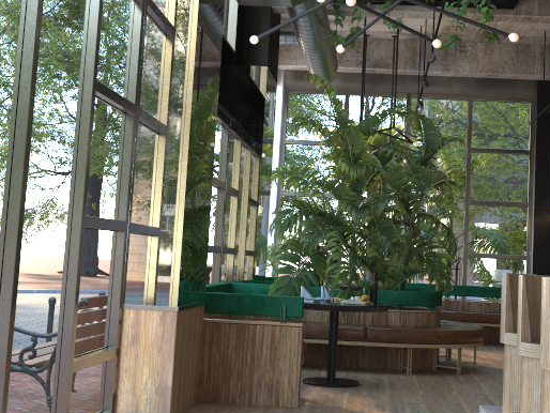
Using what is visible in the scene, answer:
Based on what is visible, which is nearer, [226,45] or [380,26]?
[226,45]

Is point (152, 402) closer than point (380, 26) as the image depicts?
Yes

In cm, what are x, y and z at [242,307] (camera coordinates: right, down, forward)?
(-25, 79, 760)

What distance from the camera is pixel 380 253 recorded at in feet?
35.6

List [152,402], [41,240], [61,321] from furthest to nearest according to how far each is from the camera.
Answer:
[152,402], [61,321], [41,240]

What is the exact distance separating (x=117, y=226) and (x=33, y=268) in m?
1.33

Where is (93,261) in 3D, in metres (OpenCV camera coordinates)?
(-1.14, 0.34, 6.14)

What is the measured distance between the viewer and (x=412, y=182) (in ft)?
36.4

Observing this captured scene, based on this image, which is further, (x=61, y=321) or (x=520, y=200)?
(x=520, y=200)

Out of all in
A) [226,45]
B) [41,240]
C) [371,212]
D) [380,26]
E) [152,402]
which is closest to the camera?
[41,240]

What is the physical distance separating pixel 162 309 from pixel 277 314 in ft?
4.09

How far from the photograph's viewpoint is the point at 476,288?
1430 cm

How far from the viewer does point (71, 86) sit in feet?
18.0

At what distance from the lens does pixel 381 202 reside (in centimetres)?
1049

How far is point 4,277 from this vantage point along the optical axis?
4.68 metres

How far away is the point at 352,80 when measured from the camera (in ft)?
48.4

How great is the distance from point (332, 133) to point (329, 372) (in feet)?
10.4

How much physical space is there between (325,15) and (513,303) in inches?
167

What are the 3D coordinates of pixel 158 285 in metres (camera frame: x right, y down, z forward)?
(-0.79, 0.53, 6.63)

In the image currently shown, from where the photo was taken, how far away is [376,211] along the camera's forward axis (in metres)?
10.5

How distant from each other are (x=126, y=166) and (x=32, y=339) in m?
1.79

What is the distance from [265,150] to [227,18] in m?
1.67

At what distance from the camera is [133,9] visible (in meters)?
6.67
